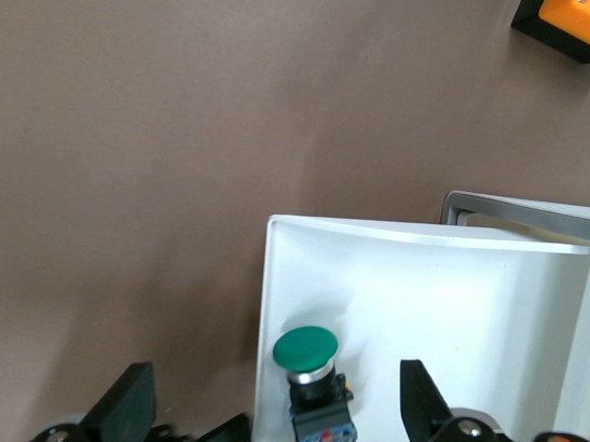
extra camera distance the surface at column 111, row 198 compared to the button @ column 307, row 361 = 8 cm.
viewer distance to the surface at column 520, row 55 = 33 cm.
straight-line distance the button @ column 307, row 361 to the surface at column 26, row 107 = 26 cm.
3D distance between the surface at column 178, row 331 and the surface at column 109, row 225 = 10 cm.
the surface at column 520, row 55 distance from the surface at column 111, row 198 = 34 cm.
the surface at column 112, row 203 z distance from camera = 31 cm.
